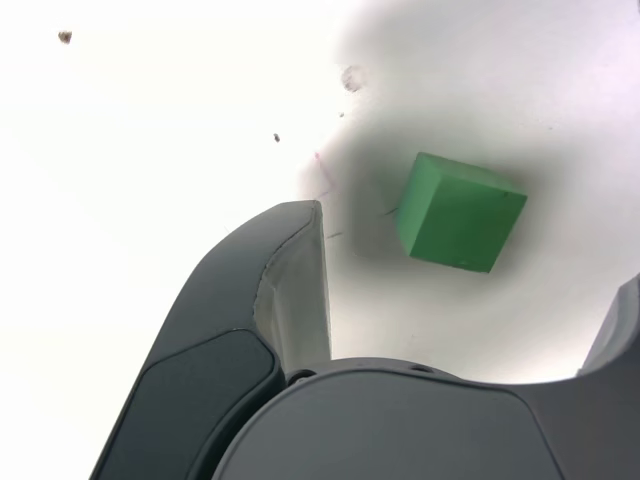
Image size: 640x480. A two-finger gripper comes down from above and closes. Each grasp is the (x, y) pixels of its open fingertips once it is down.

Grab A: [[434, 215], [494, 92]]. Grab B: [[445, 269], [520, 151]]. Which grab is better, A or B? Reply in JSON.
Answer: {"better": "B", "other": "finger_hits_object"}

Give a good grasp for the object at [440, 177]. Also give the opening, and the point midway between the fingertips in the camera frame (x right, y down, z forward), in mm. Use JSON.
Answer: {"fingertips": [[384, 262], [523, 139]], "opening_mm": 89, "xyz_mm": [66, -18, 194]}

